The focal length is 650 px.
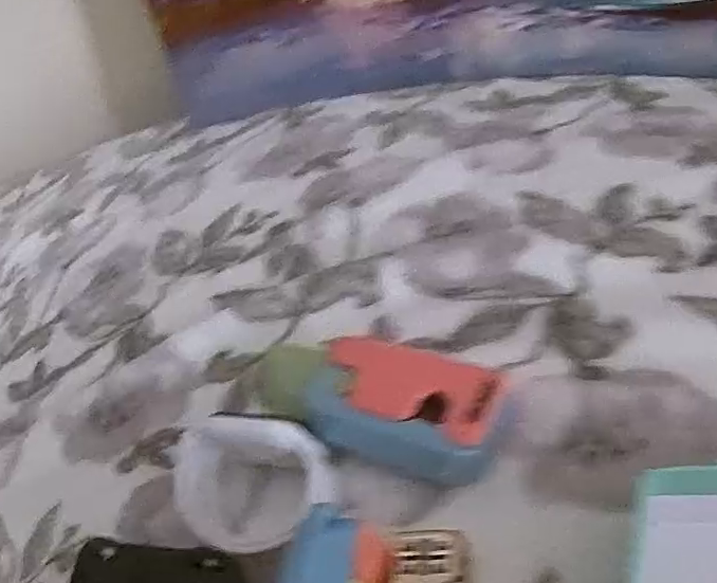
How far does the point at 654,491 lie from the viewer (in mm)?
156

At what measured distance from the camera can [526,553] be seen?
0.179 meters

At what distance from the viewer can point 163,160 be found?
46.4cm

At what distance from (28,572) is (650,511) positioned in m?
0.251

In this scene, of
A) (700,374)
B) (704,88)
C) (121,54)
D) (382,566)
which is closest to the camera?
(382,566)

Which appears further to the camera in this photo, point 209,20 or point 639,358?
point 209,20

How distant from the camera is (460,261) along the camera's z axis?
0.278 meters

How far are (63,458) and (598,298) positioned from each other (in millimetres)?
245

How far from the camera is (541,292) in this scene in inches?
9.91

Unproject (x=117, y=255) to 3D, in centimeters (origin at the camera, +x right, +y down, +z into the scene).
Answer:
(-14.8, -3.0, 38.9)

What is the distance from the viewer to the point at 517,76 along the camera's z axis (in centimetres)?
39.2

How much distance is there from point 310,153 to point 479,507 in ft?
0.845

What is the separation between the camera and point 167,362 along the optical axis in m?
0.293

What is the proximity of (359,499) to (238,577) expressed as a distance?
5.0cm

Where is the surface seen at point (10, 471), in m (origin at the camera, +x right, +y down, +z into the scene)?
(-0.176, 0.074, 0.283)

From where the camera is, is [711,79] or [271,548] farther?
[711,79]

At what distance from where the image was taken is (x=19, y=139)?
606 mm

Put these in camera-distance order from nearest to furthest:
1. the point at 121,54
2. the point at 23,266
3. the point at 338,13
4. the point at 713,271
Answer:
the point at 713,271, the point at 338,13, the point at 23,266, the point at 121,54

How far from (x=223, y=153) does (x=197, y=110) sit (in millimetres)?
68

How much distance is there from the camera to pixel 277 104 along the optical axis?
453 mm

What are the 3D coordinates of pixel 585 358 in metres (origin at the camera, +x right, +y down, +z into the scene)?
(0.081, 0.022, 0.224)

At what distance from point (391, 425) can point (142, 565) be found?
0.096 m

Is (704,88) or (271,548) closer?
(271,548)
